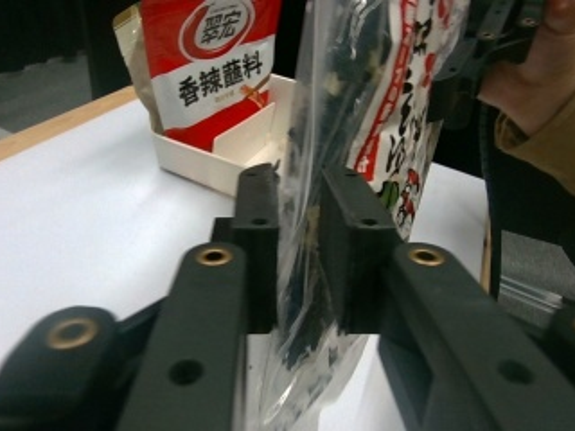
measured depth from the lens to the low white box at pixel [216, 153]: 40.1 cm
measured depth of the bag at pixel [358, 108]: 12.1 cm
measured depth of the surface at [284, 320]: 11.0 cm
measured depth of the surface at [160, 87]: 35.9 cm
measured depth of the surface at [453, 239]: 41.4 cm
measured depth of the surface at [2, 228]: 34.0 cm
